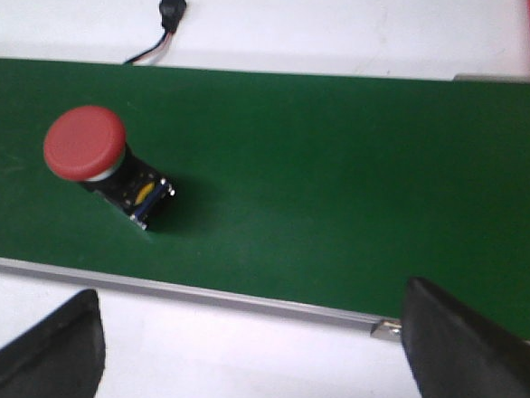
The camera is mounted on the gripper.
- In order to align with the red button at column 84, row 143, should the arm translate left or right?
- left
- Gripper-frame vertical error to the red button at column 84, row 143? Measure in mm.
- 24 mm up
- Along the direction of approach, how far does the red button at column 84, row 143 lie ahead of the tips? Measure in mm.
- 95 mm
